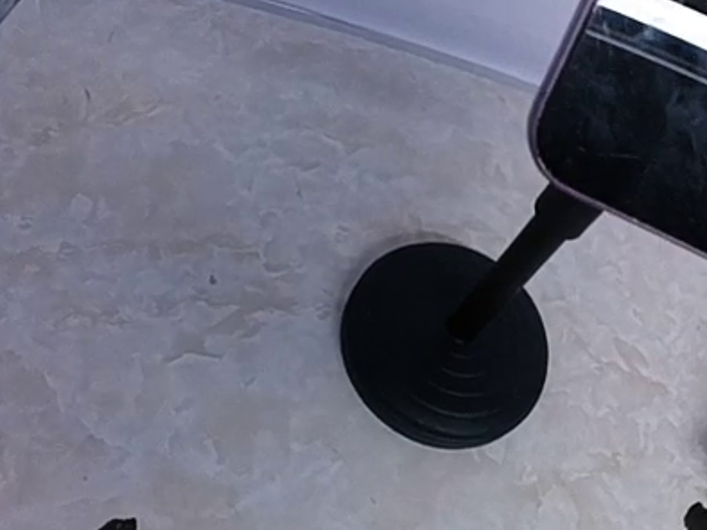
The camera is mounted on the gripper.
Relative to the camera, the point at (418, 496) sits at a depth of 11.3 in.
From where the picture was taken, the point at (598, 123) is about 4.2 in away.
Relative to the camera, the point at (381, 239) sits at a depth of 13.9 in.
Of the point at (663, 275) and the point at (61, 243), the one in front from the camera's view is the point at (61, 243).
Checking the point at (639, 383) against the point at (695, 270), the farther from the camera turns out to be the point at (695, 270).
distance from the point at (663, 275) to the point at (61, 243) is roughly 14.7 in
